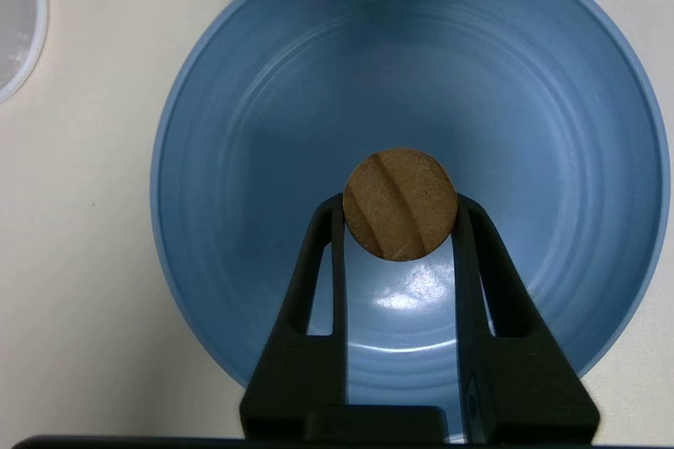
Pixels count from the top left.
the depth move for the cork to reach the blue plate at column 498, row 85, relative to the camera, is farther
The way the cork must go, vertically in the frame, to land at the blue plate at column 498, row 85 is up.
For horizontal centring in the image, the blue plate at column 498, row 85 has to move to the left.
